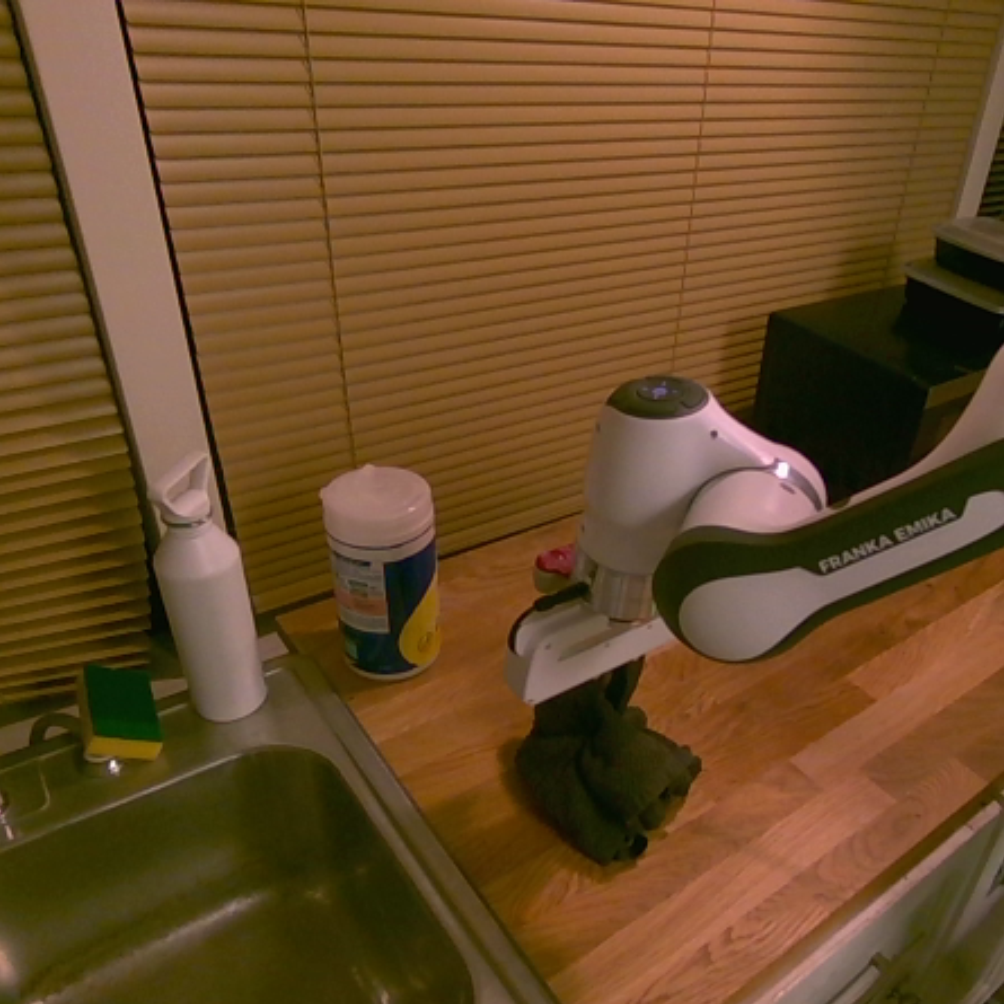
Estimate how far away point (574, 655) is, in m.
0.713
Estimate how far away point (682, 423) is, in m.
0.601
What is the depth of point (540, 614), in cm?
68.1
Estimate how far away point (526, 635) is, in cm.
68.4
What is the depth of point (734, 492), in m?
0.600
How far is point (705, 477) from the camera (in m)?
0.633
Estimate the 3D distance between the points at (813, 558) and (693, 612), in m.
0.082
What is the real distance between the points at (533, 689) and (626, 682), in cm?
11.9
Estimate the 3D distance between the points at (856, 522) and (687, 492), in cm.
14.9
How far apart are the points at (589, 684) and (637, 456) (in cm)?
25.0
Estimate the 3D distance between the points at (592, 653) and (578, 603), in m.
0.050
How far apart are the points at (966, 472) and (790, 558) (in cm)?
10.9
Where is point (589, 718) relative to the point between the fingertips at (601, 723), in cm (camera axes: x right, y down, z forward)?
-1.0, -0.8, -1.9
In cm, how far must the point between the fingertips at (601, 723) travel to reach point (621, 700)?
3.9
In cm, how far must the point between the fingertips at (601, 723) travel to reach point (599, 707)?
4.6
